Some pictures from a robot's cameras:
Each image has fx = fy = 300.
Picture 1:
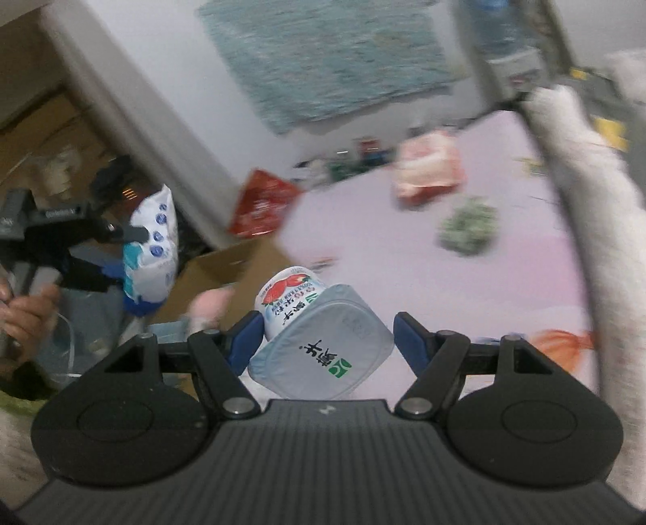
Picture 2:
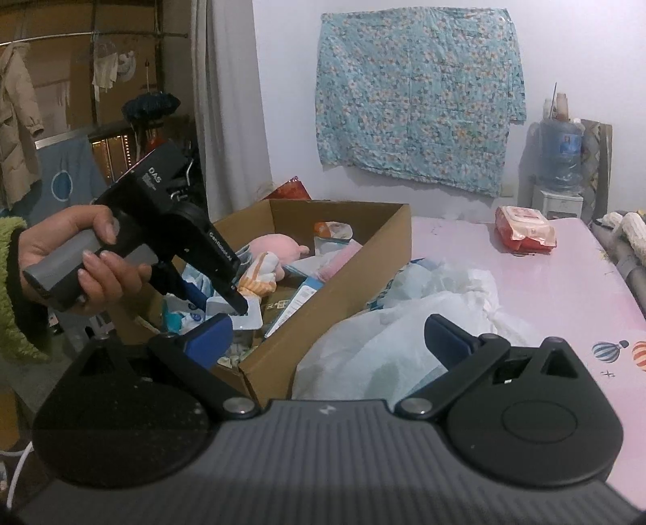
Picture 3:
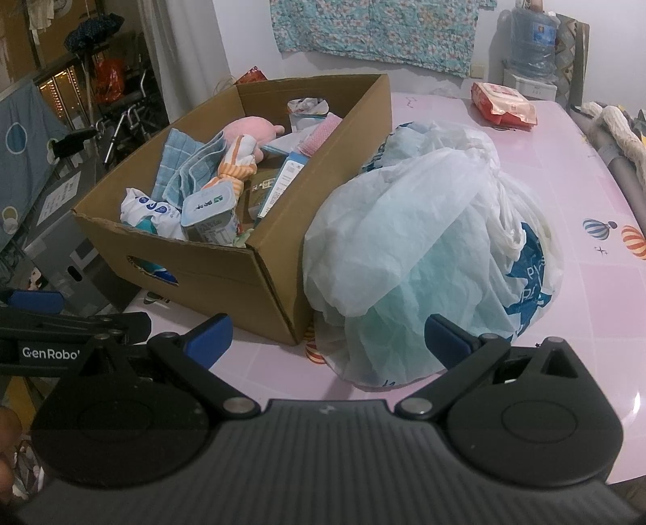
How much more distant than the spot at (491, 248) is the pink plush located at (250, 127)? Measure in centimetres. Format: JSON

{"estimate_cm": 26.3}

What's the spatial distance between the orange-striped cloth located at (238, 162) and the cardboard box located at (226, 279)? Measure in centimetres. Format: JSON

{"estimate_cm": 24.8}

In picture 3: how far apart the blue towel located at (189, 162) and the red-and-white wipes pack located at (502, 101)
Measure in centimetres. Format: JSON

{"estimate_cm": 55.2}

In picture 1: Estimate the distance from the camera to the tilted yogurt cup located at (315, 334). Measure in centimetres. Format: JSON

{"estimate_cm": 12.0}

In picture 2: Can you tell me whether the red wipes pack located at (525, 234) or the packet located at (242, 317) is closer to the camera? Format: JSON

{"estimate": "packet"}

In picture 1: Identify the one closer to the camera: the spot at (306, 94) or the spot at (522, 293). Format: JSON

{"estimate": "spot at (522, 293)"}

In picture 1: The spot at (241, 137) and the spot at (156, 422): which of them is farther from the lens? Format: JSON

{"estimate": "spot at (241, 137)"}

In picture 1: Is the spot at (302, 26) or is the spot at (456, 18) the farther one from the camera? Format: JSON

{"estimate": "spot at (302, 26)"}

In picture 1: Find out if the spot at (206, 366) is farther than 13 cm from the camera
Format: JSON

{"estimate": false}

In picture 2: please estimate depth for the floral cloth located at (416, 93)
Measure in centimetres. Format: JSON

{"estimate_cm": 158.3}

